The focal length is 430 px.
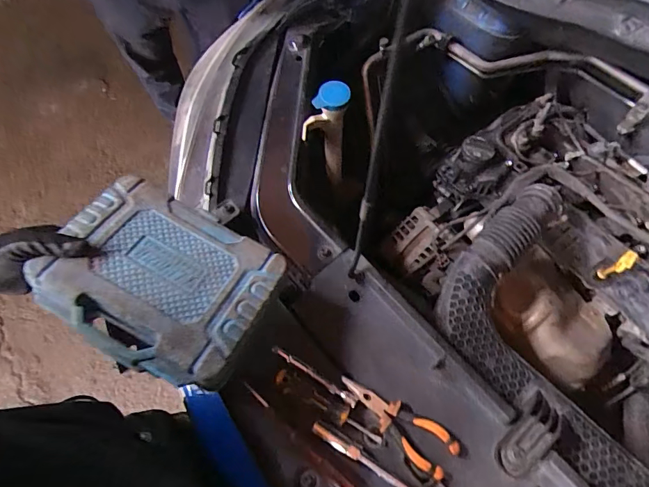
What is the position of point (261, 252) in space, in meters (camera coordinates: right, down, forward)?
(-0.076, 0.011, 0.524)

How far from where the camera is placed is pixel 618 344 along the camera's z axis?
72.9 centimetres

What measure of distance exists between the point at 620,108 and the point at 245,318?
959 millimetres

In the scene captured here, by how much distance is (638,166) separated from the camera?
838mm

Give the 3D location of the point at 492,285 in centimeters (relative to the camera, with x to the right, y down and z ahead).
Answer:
(25.3, 6.3, 64.9)

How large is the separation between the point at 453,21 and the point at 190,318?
767 mm

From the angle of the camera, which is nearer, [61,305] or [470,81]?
[61,305]

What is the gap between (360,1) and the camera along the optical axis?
784 millimetres

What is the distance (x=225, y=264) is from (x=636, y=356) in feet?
2.225

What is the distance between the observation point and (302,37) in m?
0.738

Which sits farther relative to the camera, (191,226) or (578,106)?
(578,106)

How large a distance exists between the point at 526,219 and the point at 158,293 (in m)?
0.517

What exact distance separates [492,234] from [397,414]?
0.987ft

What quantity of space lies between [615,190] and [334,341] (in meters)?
0.585

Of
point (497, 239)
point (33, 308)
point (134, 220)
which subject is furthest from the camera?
point (33, 308)

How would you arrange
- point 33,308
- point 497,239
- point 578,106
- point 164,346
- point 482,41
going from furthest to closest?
point 33,308
point 578,106
point 482,41
point 497,239
point 164,346

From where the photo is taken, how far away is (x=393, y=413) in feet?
1.710

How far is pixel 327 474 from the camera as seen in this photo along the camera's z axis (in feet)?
1.673

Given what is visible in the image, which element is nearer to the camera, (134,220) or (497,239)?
(134,220)

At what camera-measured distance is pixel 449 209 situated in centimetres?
84.0

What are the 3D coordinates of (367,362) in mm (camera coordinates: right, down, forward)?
(56, 156, 563)

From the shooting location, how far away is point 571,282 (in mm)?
784

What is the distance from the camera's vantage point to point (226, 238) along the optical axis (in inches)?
20.56
